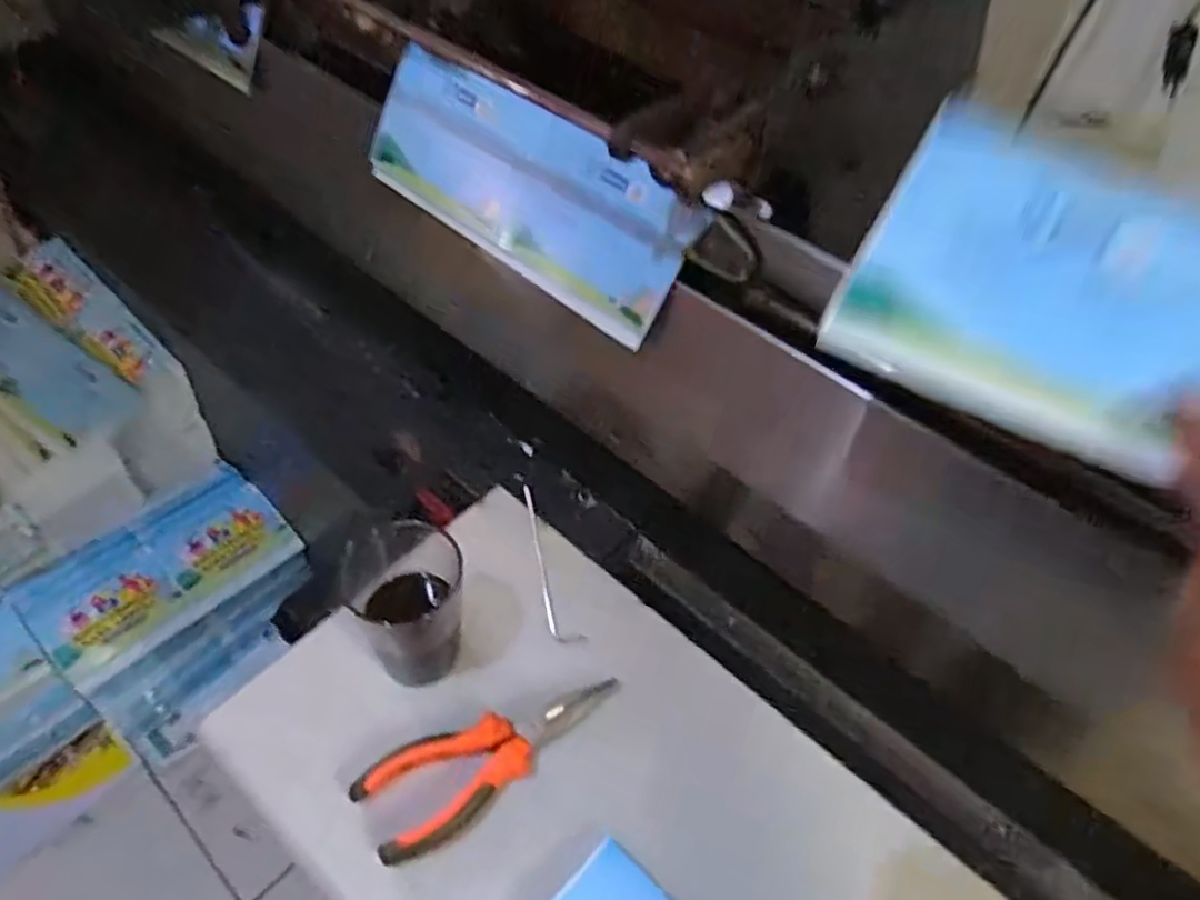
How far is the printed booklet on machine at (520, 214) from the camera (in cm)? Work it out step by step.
Edge pixels: (390, 87), (675, 280)
Real size across the line of sight ≈ 26.3 cm
Size in the image = √((675 - 390)² + (280 - 87)²) = 344 px
Focal length ≈ 760 px
Depth = focal length · real size / size in the image = 760 · 26.3 / 344 = 58.1 cm
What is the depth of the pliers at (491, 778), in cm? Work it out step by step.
Edge pixels: (359, 801), (604, 680)
Real size across the line of sight ≈ 15.7 cm
Size in the image = √((604 - 359)² + (801 - 680)²) = 273 px
Depth = focal length · real size / size in the image = 760 · 15.7 / 273 = 43.7 cm
